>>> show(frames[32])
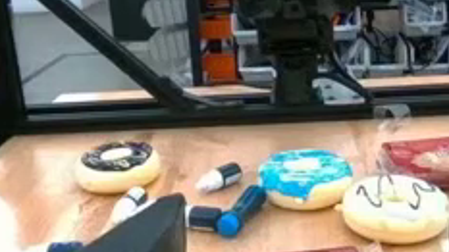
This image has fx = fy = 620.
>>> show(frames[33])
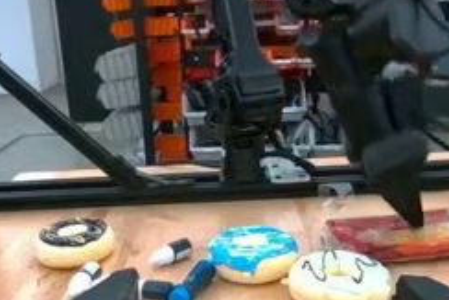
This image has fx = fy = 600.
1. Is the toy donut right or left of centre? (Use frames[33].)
left
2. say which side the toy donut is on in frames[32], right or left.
right
